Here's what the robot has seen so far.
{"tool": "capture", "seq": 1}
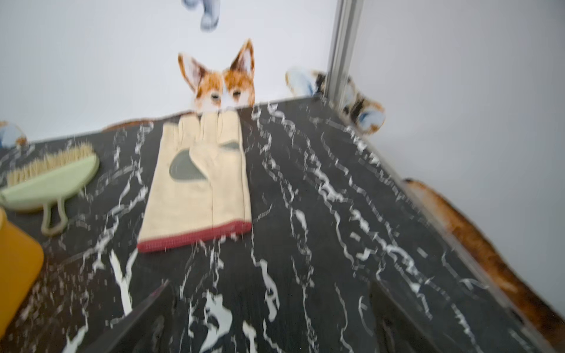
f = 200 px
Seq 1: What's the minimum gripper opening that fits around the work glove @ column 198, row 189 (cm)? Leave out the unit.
13.3
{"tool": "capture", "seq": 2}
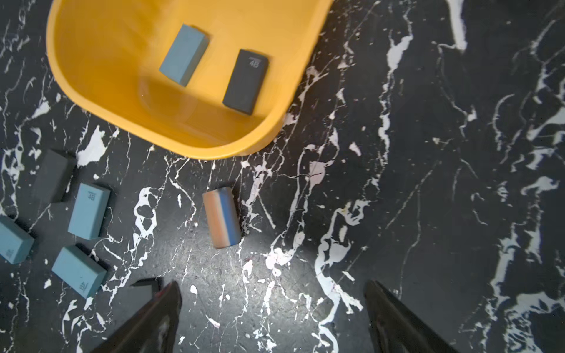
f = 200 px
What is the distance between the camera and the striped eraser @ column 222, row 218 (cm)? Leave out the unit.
15.8
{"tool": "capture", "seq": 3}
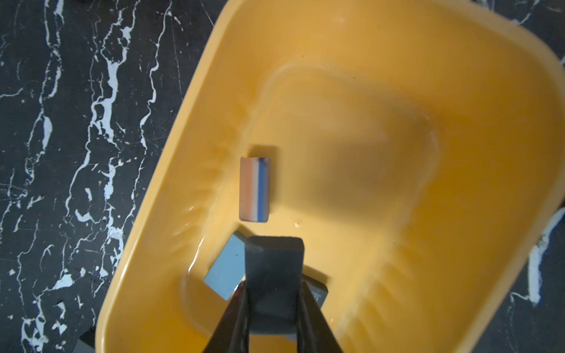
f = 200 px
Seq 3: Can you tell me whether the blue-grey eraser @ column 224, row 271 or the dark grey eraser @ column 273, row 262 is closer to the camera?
dark grey eraser
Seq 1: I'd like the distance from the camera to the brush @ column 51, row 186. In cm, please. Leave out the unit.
28.5
